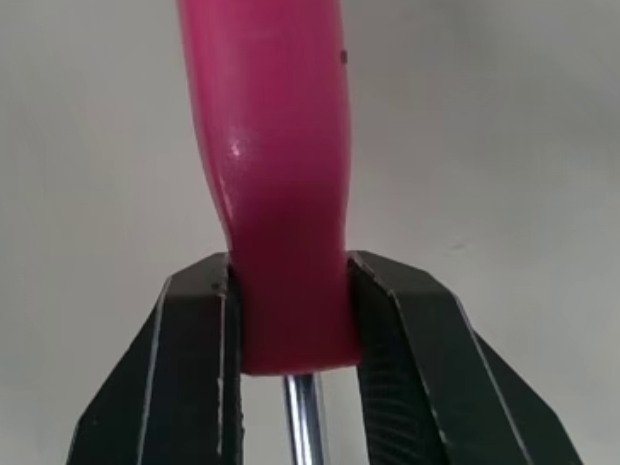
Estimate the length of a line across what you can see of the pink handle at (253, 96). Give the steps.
Actual size ≈ 1.9 cm
Edge pixels: (193, 103), (345, 86)
Size in pixels = √((345 - 193)² + (103 - 86)²) = 153 px
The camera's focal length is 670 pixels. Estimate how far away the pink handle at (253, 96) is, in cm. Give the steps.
Distance from the camera = focal length × actual size / size in pixels = 670 × 1.9 / 153 = 8.3 cm
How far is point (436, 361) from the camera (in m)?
0.067
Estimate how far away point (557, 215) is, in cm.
11.8
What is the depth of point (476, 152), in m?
0.118
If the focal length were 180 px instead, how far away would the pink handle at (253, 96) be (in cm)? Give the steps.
Distance from the camera = focal length × actual size / size in pixels = 180 × 1.9 / 153 = 2.2 cm
